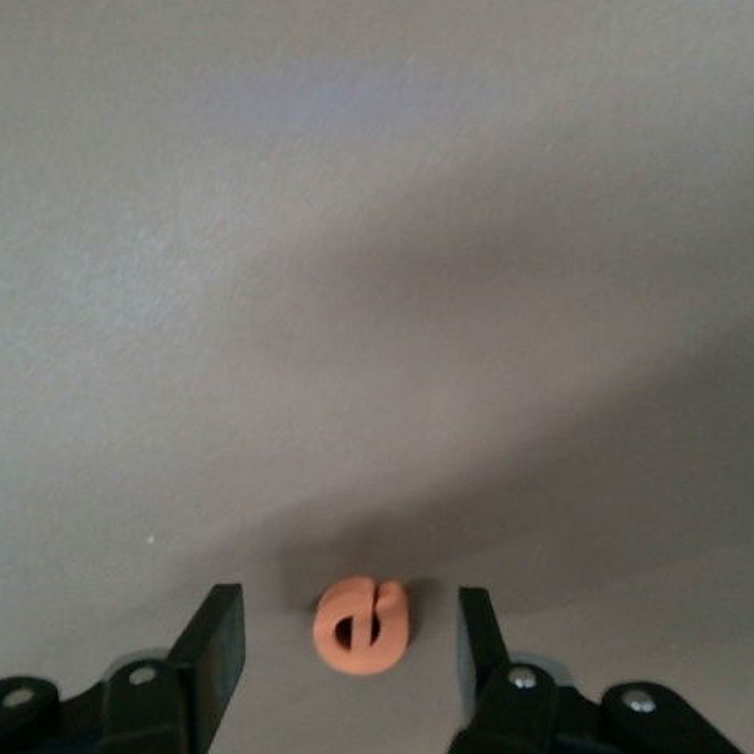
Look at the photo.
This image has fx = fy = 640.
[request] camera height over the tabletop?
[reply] 15.9 cm
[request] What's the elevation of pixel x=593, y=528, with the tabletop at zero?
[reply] 0.0 cm
